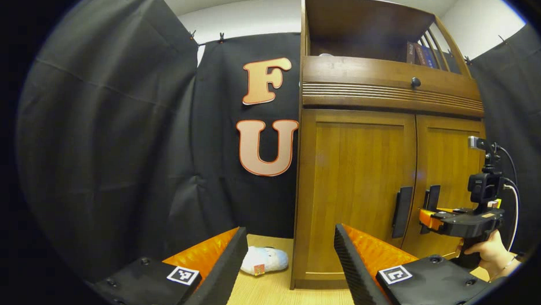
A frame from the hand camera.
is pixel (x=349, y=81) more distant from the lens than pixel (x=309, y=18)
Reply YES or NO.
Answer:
NO
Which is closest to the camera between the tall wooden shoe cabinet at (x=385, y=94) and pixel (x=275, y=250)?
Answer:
tall wooden shoe cabinet at (x=385, y=94)
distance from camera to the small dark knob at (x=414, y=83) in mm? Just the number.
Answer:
312
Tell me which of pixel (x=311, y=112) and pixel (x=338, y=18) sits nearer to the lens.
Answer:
pixel (x=311, y=112)
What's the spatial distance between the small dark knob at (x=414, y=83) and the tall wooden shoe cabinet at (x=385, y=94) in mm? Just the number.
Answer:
92
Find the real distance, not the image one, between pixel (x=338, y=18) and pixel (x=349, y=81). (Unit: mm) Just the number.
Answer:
515
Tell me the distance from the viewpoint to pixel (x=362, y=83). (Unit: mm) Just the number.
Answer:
363
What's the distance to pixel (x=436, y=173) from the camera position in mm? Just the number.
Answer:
316
